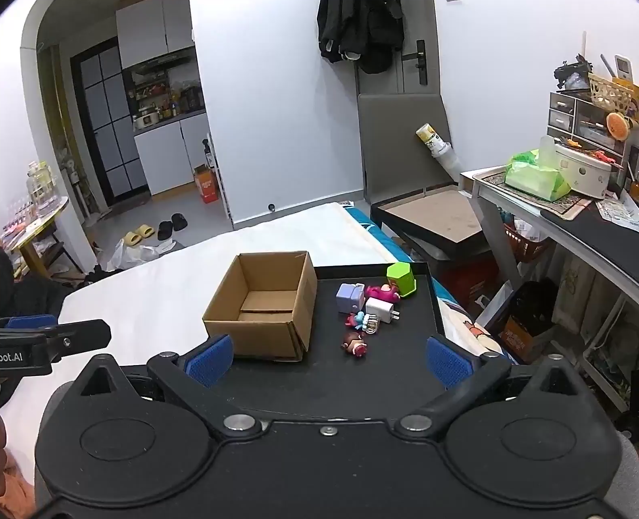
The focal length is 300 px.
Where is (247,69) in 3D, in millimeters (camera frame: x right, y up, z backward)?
(-418, 1086, -1429)

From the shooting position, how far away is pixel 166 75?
2.502 m

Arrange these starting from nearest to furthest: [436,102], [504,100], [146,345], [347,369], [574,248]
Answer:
[574,248] < [347,369] < [146,345] < [504,100] < [436,102]

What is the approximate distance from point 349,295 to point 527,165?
398 mm

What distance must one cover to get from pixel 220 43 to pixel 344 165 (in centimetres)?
113.8

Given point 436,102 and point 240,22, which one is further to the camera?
point 240,22

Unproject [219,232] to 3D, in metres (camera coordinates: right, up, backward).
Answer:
(-0.679, 0.186, -1.957)

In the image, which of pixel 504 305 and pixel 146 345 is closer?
pixel 146 345

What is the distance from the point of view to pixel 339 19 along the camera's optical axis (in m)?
1.126

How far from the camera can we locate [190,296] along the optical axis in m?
0.686

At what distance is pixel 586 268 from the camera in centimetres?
50.3

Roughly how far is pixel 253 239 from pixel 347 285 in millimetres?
404

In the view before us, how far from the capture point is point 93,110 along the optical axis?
2.400 meters

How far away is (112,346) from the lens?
56.2 cm

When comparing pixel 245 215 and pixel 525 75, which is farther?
pixel 245 215

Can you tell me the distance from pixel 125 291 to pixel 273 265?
1.640 ft

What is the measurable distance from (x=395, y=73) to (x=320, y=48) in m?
0.518

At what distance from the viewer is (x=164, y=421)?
50 millimetres

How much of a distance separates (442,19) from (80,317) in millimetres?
1629

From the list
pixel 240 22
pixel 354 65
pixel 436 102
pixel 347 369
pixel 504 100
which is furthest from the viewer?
pixel 354 65

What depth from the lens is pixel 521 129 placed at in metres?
0.735

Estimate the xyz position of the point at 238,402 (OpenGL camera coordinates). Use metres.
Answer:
(-0.130, -0.227, -0.428)

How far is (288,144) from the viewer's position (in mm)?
1758
